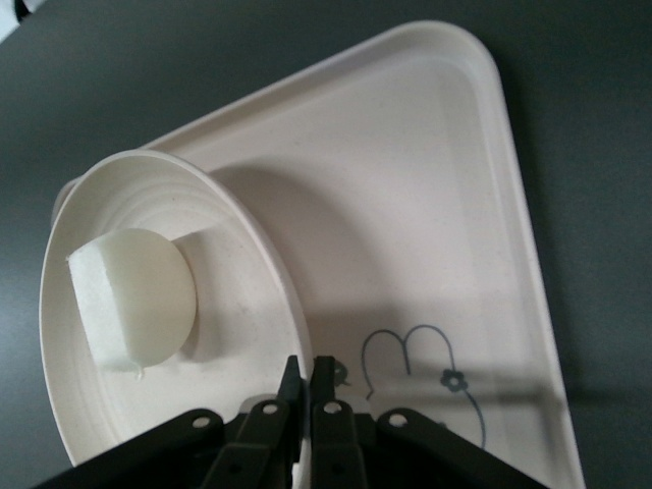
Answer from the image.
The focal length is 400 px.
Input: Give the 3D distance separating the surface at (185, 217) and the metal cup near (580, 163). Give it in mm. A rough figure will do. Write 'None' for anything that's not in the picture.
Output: None
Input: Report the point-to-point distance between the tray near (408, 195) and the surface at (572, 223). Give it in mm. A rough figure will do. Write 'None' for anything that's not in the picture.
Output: Approximately 62 mm.
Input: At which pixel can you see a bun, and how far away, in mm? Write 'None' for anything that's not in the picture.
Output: (133, 295), 175 mm
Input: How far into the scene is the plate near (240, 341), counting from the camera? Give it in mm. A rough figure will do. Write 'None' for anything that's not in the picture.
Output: Approximately 201 mm.
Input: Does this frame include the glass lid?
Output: No.
